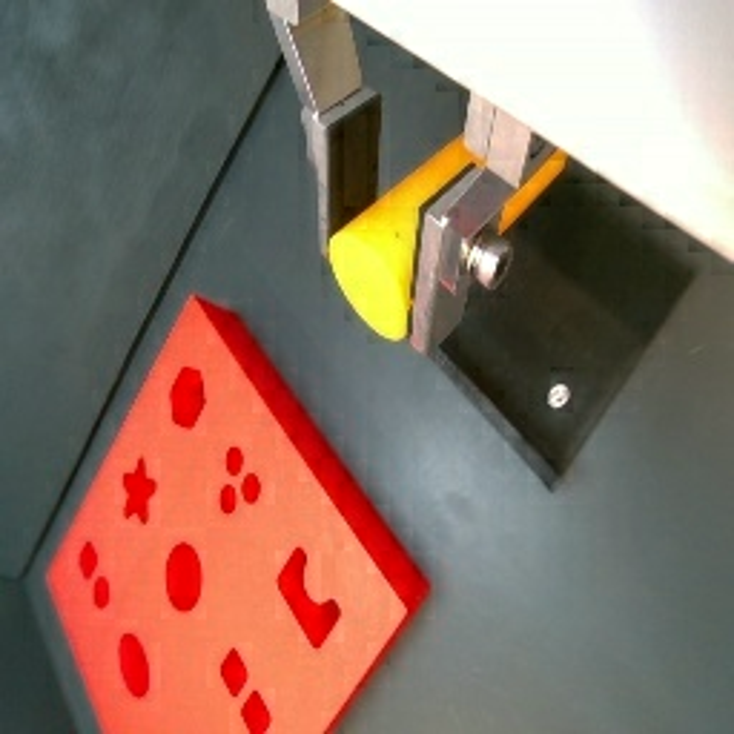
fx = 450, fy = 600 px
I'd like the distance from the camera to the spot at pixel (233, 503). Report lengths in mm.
Around 314 millimetres.
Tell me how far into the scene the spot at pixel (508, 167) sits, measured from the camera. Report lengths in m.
Around 0.101 metres.
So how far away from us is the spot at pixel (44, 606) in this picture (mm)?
Around 449 millimetres.
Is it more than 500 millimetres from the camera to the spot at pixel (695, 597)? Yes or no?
No.
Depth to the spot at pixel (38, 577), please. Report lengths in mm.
Around 458 millimetres.
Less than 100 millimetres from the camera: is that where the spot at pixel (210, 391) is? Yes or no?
No.
